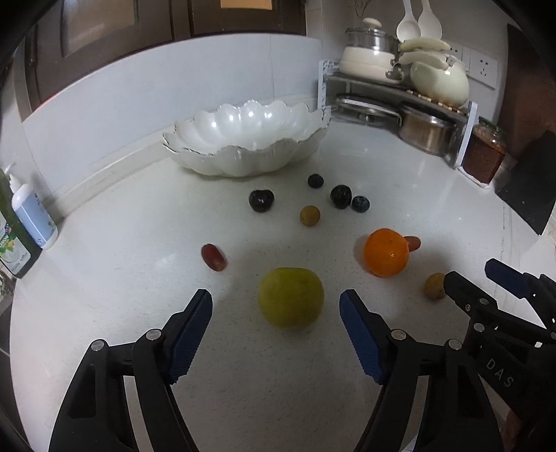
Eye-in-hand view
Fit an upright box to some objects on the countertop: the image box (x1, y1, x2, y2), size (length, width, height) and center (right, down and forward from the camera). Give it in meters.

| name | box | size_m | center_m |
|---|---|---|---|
| small yellow fruit | [258, 268, 324, 329] | [0.043, 0.036, 0.045] | [0.010, 0.058, 0.148] |
| orange fruit | [364, 228, 410, 278] | [0.041, 0.036, 0.034] | [0.099, 0.029, 0.180] |
| small yellow fruit | [300, 205, 320, 227] | [0.022, 0.014, 0.018] | [0.035, -0.008, 0.233] |

